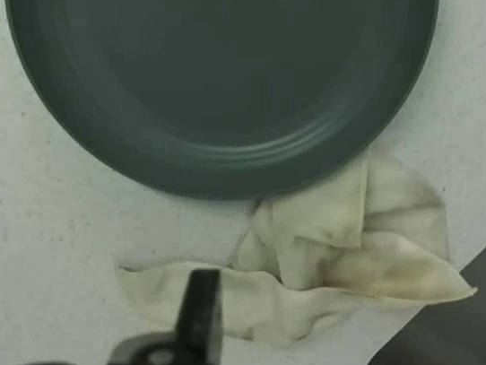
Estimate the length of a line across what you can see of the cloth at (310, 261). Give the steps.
True span ≈ 24.1 cm
Opposite edges: (151, 319), (445, 213)
Span in the image = √((445 − 151)² + (319 − 213)²) = 313 px
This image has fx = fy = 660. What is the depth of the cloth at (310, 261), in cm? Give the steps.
Depth = focal length × true span ÷ span in the image = 660 × 24.1 ÷ 313 = 50.8 cm
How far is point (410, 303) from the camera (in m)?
0.483
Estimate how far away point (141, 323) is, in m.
0.528
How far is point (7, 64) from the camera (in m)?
0.425
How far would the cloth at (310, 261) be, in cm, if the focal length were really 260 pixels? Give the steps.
Depth = focal length × true span ÷ span in the image = 260 × 24.1 ÷ 313 = 20.0 cm
